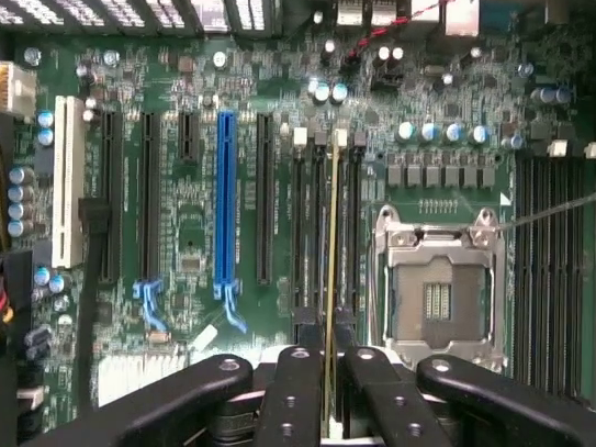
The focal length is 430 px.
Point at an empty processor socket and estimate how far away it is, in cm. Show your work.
Position in the image: (437, 288)
Edges: (384, 285), (503, 288)
Span in pixels = √((503 − 384)² + (288 − 285)²) = 119 px
Actual span ≈ 6.8 cm
Depth = focal length × actual span ÷ span in pixels = 430 × 6.8 ÷ 119 = 24.6 cm
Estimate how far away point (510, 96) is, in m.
0.24
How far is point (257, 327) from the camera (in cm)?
23.5
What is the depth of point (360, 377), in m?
0.10
